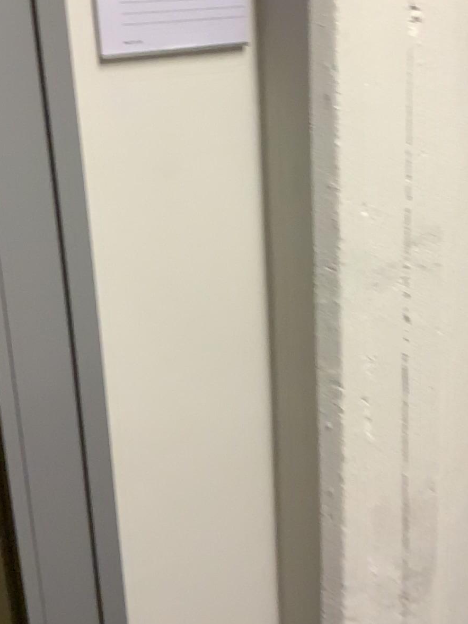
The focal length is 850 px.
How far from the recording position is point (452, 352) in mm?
1376

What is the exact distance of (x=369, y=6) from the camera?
1023mm

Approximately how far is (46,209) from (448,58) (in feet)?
2.02

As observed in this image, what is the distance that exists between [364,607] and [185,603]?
0.29 metres

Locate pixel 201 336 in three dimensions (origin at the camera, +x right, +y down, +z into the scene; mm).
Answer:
(-43, 33, 1155)

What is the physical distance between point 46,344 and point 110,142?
247 millimetres

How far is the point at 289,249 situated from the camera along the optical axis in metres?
1.14

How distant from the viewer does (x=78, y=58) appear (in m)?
0.92

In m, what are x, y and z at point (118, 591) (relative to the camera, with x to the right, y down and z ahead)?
(-0.15, 0.37, 1.17)

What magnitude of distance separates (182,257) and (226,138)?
0.17 m

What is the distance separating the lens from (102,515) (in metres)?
1.11

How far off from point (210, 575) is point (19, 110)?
0.75m

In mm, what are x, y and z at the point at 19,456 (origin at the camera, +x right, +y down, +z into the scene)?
(-249, 166, 1016)

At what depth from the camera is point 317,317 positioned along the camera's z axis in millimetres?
1139

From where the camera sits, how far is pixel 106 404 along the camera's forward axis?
42.2 inches

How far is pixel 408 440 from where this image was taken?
1.33 metres

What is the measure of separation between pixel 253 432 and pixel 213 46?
563mm

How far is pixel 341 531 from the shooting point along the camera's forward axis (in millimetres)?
1265
